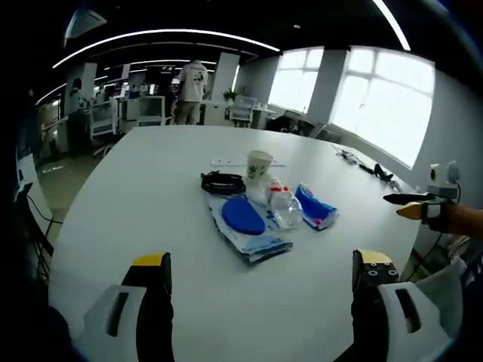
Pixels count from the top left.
the paper cup_width: 0.059m.
the paper cup z distance from camera: 0.426m.
the paper cup length estimate: 0.093m.
